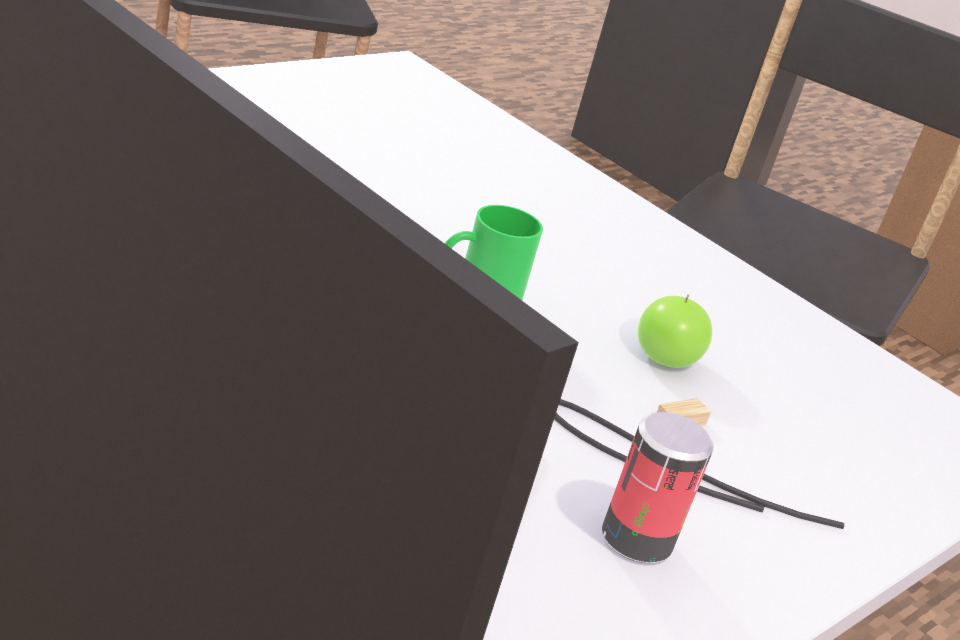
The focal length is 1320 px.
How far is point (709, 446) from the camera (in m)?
1.113
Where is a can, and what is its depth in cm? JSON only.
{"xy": [657, 487], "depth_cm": 111.0}
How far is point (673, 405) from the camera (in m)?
1.355
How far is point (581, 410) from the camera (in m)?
1.331
